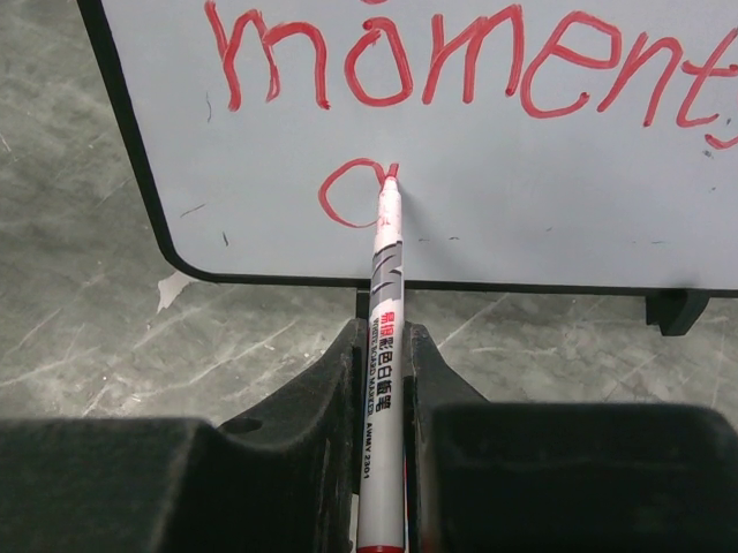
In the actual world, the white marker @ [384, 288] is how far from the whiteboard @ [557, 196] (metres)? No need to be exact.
roughly 0.09 metres
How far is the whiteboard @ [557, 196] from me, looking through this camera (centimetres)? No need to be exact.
roughly 19 centimetres
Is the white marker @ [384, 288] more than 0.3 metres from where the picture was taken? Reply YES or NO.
NO
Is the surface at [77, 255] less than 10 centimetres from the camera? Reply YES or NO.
NO
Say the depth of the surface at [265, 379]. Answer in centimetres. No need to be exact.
roughly 24 centimetres
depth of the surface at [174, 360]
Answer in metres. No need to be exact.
roughly 0.24 metres
